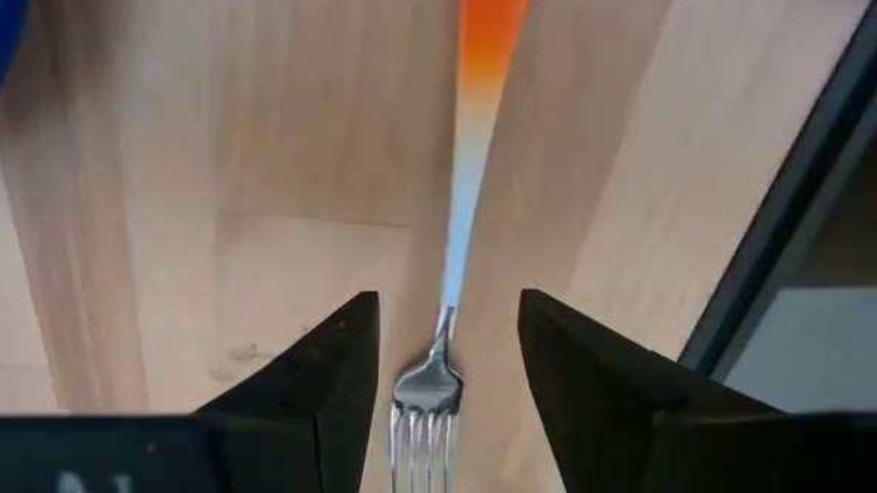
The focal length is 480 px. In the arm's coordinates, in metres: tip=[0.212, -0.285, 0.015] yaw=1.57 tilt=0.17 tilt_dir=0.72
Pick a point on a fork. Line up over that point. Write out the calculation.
Fork: pixel (460, 241)
Spot straight below the gripper: (431, 253)
Error right in the image ≈ 0.007 m
Error up in the image ≈ 0.004 m
Image right, in the arm's axes = (cos(yaw), sin(yaw)) = (cos(1.57), sin(1.57)) = (0.001, 1.000)
Image up, in the arm's axes = (-sin(yaw), cos(yaw)) = (-1.000, 0.001)
Move = error right × image right + error up × image up = 0.007 × (0.001, 1.000) + 0.004 × (-1.000, 0.001) = (-0.004, 0.007) m
Goal = tip + move = (0.212, -0.285) + (-0.004, 0.007) = (0.208, -0.278) m
Distance to move = √((-0.004)² + 0.007²) = 0.008 m
Lined up already (within 0.02 m)? 0.008 < 0.02, so yes
